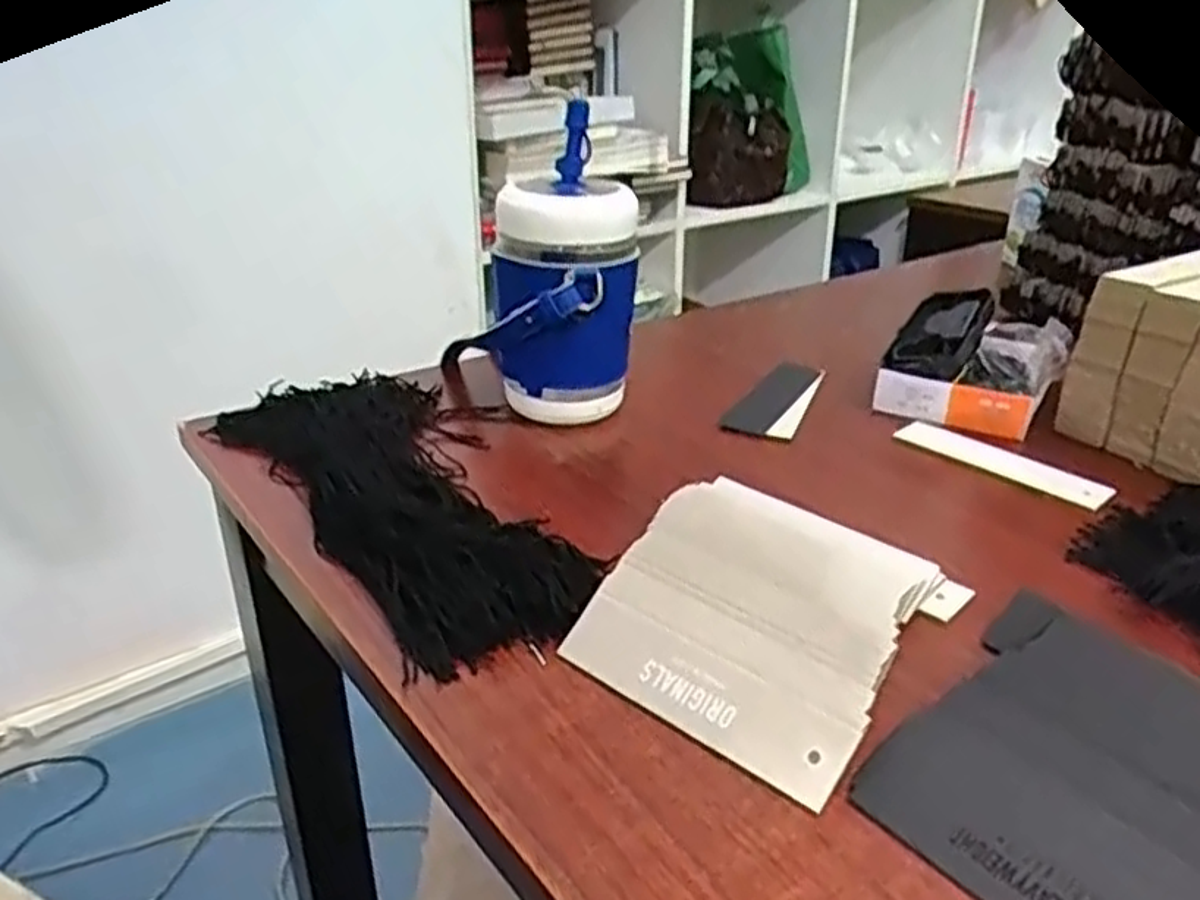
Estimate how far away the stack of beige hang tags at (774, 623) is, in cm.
41.2
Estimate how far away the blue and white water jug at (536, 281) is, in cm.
59.6
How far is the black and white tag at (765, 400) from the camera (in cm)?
65.7
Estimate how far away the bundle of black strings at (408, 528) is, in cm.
50.1
